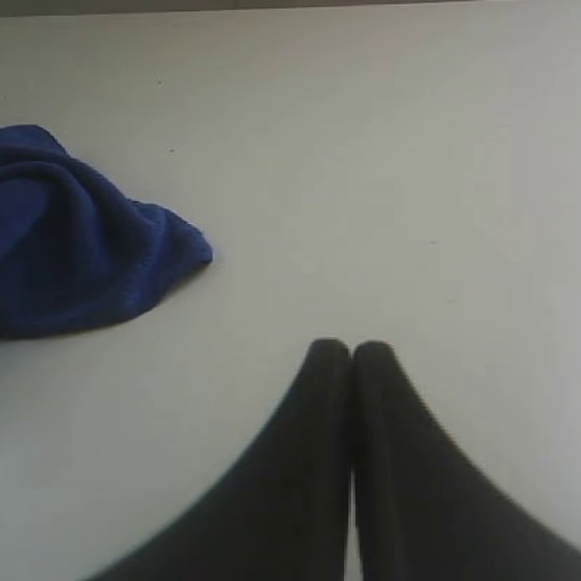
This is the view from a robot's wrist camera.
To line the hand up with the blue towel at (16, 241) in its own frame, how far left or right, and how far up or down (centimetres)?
It's 16 centimetres left and 6 centimetres down in the gripper's frame.
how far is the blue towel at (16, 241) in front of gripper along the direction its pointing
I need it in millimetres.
That'd be 217 millimetres.
